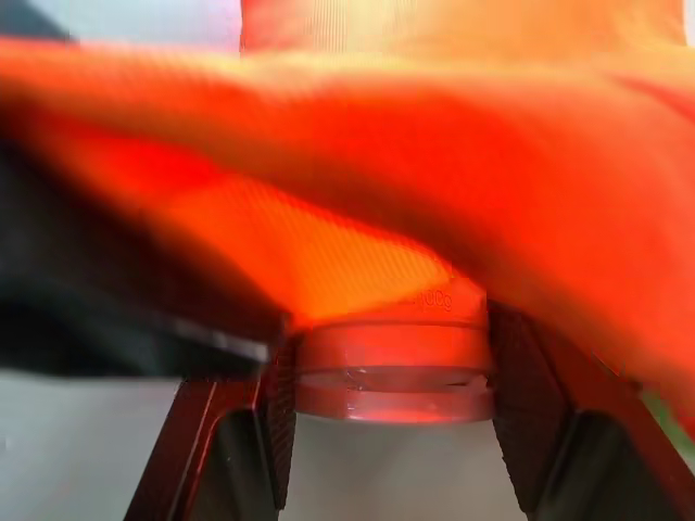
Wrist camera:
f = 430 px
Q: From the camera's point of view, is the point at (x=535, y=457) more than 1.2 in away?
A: yes
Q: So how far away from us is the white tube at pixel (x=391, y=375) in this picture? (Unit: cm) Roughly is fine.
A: 7
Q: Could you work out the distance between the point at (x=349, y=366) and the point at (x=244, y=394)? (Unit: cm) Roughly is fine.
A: 2
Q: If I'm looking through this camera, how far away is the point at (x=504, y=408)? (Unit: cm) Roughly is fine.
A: 8
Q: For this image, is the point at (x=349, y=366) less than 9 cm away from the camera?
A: yes
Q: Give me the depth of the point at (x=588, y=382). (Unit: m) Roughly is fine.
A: 0.06
